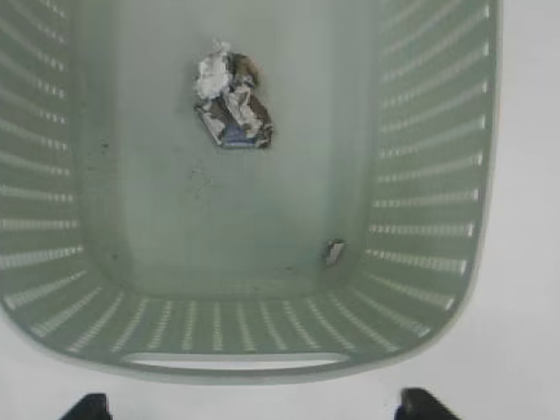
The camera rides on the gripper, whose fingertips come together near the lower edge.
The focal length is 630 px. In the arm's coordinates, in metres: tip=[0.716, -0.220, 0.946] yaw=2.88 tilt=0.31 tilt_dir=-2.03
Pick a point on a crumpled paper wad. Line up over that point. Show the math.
Crumpled paper wad: pixel (231, 99)
Going straight down, the gripper lands at: (220, 290)
Offset right in the image ~ 0.005 m
Offset up in the image ~ 0.079 m
Image right, in the arm's axes = (cos(yaw), sin(yaw)) = (cos(2.88), sin(2.88)) = (-0.966, 0.259)
Image up, in the arm's axes = (-sin(yaw), cos(yaw)) = (-0.259, -0.966)
Move = offset right * image right + offset up * image up = 0.005 * (-0.966, 0.259) + 0.079 * (-0.259, -0.966) = (-0.025, -0.075) m
New position = tip + move = (0.716, -0.220) + (-0.025, -0.075) = (0.691, -0.295) m
Distance to move = sqrt((-0.025)**2 + (-0.075)**2) = 0.079 m
Lined up to begin with (within 0.02 m)? 0.079 >= 0.02, so no
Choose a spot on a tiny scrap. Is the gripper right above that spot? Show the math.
Tiny scrap: pixel (335, 253)
Going straight down, the gripper lands at: (220, 290)
Offset right in the image ~ 0.050 m
Offset up in the image ~ 0.015 m
Image right, in the arm's axes = (cos(yaw), sin(yaw)) = (cos(2.88), sin(2.88)) = (-0.966, 0.259)
Image up, in the arm's axes = (-sin(yaw), cos(yaw)) = (-0.259, -0.966)
Move = offset right * image right + offset up * image up = 0.050 * (-0.966, 0.259) + 0.015 * (-0.259, -0.966) = (-0.052, -0.002) m
New position = tip + move = (0.716, -0.220) + (-0.052, -0.002) = (0.664, -0.222) m
Distance to move = sqrt((-0.052)**2 + (-0.002)**2) = 0.052 m
Lined up (within 0.02 m)? 0.052 >= 0.02, so no
